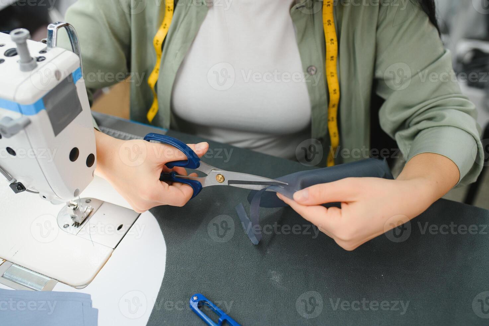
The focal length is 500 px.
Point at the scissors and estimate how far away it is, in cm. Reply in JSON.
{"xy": [206, 169], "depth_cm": 68.9}
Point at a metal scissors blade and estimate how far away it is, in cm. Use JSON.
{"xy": [232, 179], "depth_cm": 67.8}
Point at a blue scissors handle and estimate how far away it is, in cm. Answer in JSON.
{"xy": [183, 163], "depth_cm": 67.3}
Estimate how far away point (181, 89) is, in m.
0.861
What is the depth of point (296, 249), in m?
0.683
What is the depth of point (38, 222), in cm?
70.3
